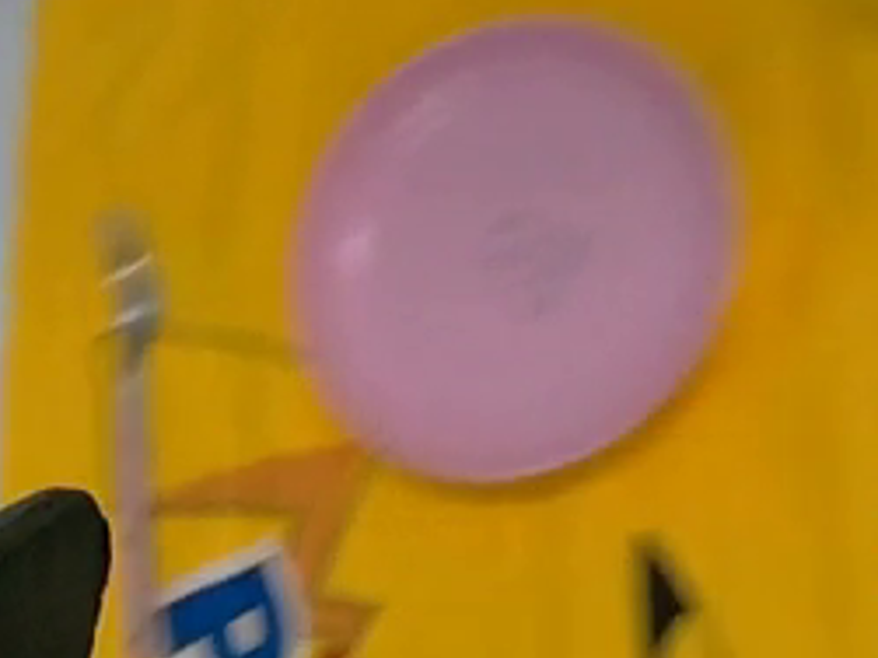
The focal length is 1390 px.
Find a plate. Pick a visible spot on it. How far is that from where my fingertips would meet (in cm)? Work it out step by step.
Where the fingertips would meet: pixel (493, 511), depth ≈ 14.9 cm
Plate: pixel (515, 236), depth ≈ 60.3 cm
Forward = object depth − fingertip depth = 60.3 − 14.9 = 45.4 cm
Right of the fingertips ≈ -0.6 cm
Down from the fingertips ≈ -6.1 cm
Distance = √(forward² + right² + down²) = √(45.4² + (-0.6)² + (-6.1)²) = 45.8 cm
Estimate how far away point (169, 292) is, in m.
0.669
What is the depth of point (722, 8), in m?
0.591
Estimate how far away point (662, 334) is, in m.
0.568
